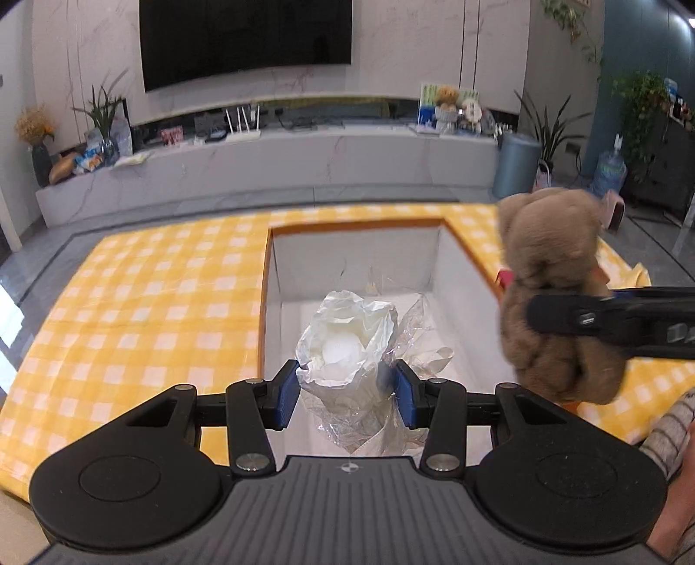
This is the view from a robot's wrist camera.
In this image, the depth of the spot at pixel 87,422 is roughly twenty-seven centimetres.
When the yellow checked tablecloth near 143,304 and the open white-lined box near 461,270 are compared by distance to the camera, the closer is the open white-lined box.
Of the spot at pixel 81,214 and the spot at pixel 602,288, the more distant from the viewpoint is the spot at pixel 81,214.
